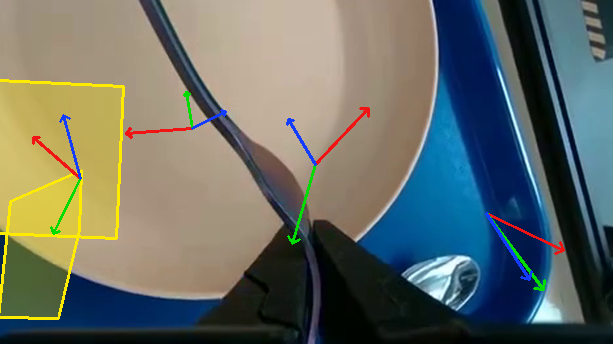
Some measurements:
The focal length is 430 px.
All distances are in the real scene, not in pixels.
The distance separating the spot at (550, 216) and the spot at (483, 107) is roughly 111 millimeters.
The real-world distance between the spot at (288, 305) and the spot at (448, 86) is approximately 263 millimeters.
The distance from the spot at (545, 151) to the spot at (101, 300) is 322 millimeters.
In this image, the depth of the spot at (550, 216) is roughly 339 millimeters.
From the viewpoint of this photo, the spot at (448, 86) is 295 millimeters away.
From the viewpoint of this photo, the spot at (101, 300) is 191 millimeters away.
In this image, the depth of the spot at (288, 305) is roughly 64 millimeters.
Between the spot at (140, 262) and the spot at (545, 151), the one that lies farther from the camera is the spot at (545, 151).
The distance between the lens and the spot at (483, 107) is 296 millimeters.
